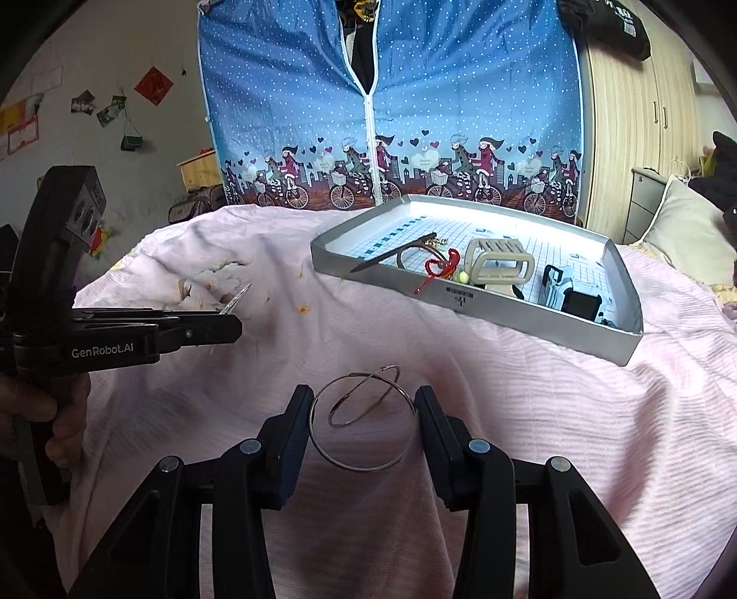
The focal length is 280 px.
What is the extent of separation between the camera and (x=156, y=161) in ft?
4.882

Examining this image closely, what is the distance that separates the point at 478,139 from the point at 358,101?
0.426 meters

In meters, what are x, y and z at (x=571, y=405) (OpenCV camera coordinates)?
(0.139, 0.057, 0.146)

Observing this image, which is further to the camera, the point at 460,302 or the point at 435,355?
the point at 460,302

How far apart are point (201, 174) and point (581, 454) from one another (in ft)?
6.017

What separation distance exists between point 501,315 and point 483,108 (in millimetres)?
851

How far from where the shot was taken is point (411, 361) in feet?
0.650

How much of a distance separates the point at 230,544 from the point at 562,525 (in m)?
0.077

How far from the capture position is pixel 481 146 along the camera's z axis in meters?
0.739

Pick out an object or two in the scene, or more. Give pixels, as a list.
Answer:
- red cord [442,267]
- hoop earrings [364,429]

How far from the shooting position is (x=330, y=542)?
0.104m

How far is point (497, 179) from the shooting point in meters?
0.796

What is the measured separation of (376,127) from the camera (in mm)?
802

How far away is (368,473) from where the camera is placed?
0.447 ft

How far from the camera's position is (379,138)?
821mm

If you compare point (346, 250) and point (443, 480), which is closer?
point (443, 480)

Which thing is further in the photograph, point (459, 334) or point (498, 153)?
point (498, 153)

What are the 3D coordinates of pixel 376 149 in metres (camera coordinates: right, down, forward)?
(0.041, -0.594, 0.848)
